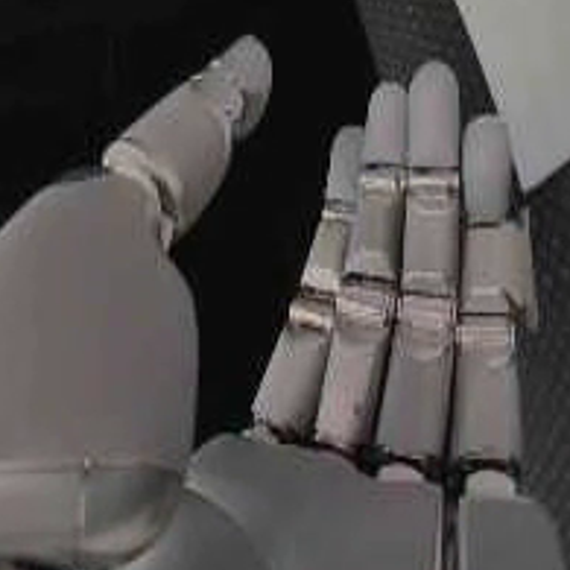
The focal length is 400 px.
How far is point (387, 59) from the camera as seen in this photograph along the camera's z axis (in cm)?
29.9

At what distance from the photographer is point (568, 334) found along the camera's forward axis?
6.38 inches

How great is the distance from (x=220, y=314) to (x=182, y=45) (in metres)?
0.41

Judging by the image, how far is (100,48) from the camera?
66.4 centimetres

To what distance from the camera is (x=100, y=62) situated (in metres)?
0.66

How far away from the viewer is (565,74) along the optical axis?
0.13 metres

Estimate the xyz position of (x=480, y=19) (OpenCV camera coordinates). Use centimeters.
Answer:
(10.2, -10.3, 17.2)

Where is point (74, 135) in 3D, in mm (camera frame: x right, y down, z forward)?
(-379, -210, 635)

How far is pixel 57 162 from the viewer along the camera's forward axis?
2.038 feet

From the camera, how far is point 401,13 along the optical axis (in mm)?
254

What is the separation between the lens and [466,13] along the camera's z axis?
0.18m

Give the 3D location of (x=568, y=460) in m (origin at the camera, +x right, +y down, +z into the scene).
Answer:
(0.138, 0.072, 0.166)

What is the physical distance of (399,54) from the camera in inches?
10.86
